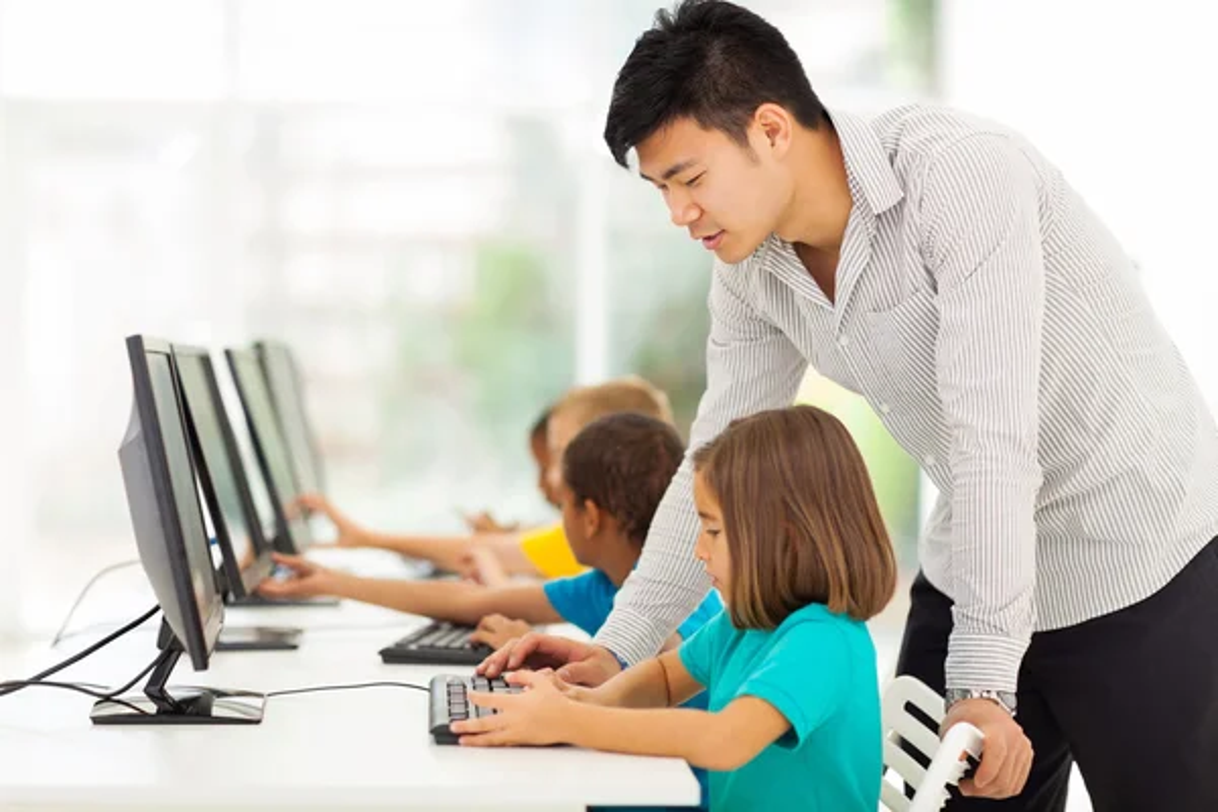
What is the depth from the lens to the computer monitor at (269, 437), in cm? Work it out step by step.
Edges: (244, 347), (297, 553)
Actual size across the line of sight: about 29.9 cm
Size in the image = sqrt((297 - 244)^2 + (553 - 347)^2) = 213 px
Focal length: about 2690 px
Distance from the camera = focal length * actual size / size in the image = 2690 * 29.9 / 213 = 377.6 cm
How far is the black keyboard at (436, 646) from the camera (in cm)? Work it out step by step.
Edges: (381, 649), (493, 652)
Actual size across the line of sight: about 13.1 cm
Size in the image = sqrt((493 - 381)^2 + (652 - 649)^2) = 112 px
Distance from the camera = focal length * actual size / size in the image = 2690 * 13.1 / 112 = 314.6 cm
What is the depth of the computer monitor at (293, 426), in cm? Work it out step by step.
Edges: (269, 339), (321, 495)
Actual size across the line of sight: about 25.7 cm
Size in the image = sqrt((321 - 269)^2 + (495 - 339)^2) = 164 px
Distance from the camera = focal length * actual size / size in the image = 2690 * 25.7 / 164 = 421.5 cm
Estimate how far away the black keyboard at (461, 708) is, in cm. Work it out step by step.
Edges: (427, 689), (520, 689)
Actual size across the line of sight: about 9.0 cm
Size in the image = 520 - 427 = 93 px
Distance from the camera = focal length * actual size / size in the image = 2690 * 9.0 / 93 = 260.3 cm
